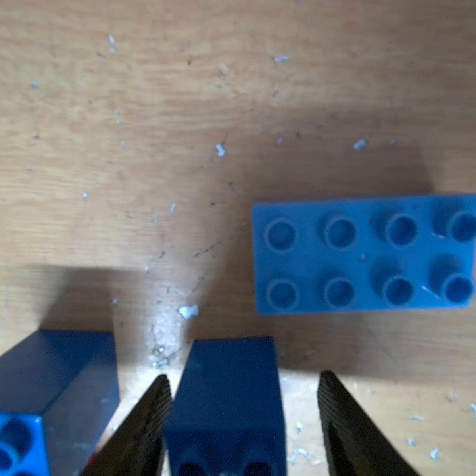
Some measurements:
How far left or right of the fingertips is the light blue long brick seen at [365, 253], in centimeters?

Probably 3.6 cm to the right.

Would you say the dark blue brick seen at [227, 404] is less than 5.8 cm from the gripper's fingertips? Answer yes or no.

Yes.

